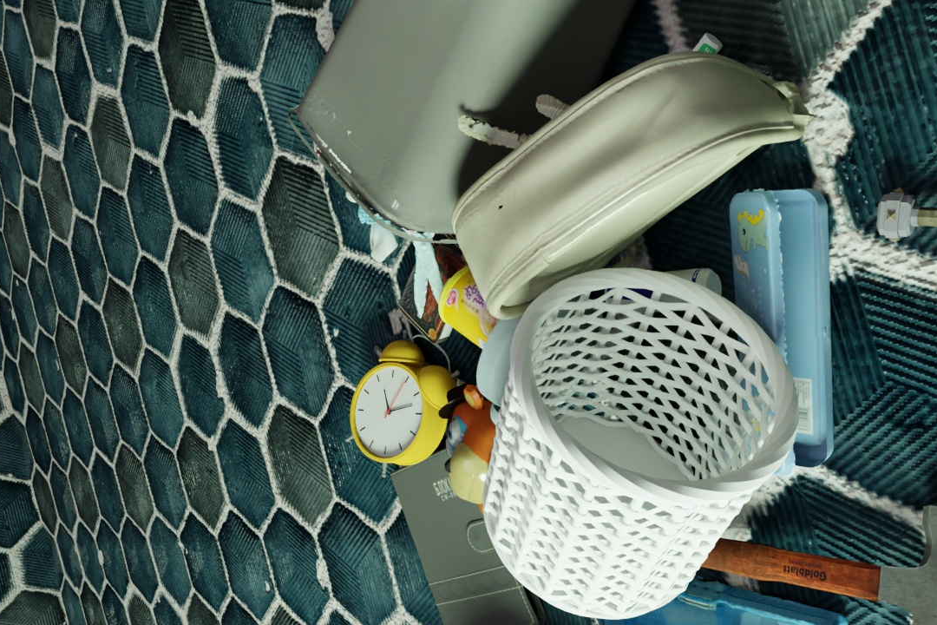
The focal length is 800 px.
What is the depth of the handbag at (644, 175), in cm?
57.7
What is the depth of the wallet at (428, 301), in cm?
84.7
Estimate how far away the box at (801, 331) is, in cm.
57.8
